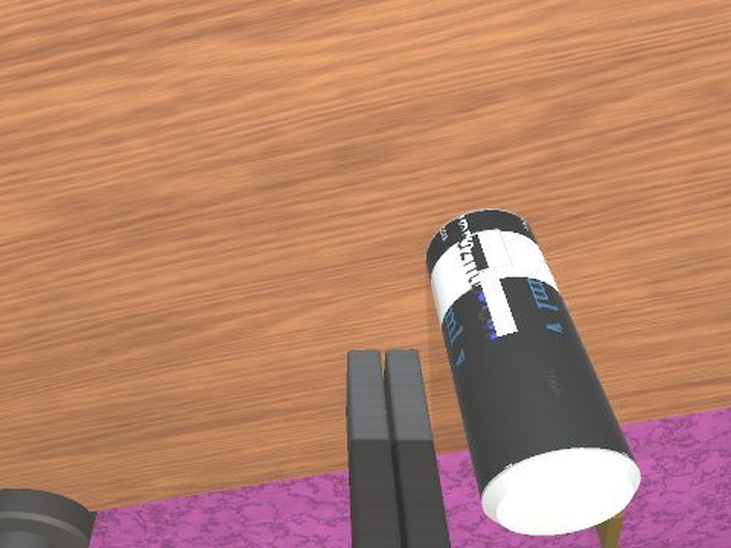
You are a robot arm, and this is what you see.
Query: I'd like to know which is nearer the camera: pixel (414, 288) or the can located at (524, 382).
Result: can located at (524, 382)
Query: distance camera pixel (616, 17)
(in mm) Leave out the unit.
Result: 235
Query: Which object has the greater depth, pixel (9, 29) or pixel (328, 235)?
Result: pixel (328, 235)
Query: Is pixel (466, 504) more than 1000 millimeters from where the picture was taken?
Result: Yes
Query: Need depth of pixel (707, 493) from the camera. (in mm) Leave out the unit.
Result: 2322
